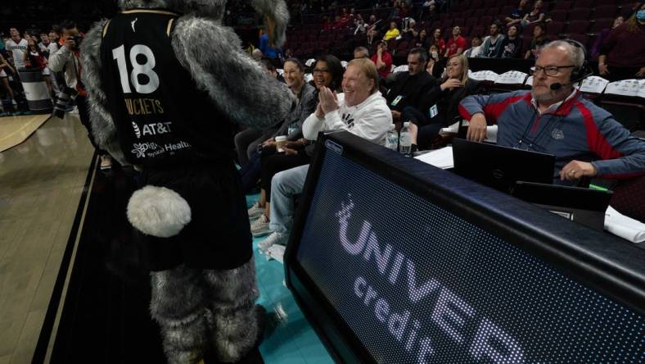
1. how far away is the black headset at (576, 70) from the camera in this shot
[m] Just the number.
1.64
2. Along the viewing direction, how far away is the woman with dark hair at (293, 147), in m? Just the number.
2.55
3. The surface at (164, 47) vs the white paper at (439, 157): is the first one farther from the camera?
No.
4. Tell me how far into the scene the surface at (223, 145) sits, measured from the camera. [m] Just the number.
1.32
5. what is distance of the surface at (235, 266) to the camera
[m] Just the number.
1.40
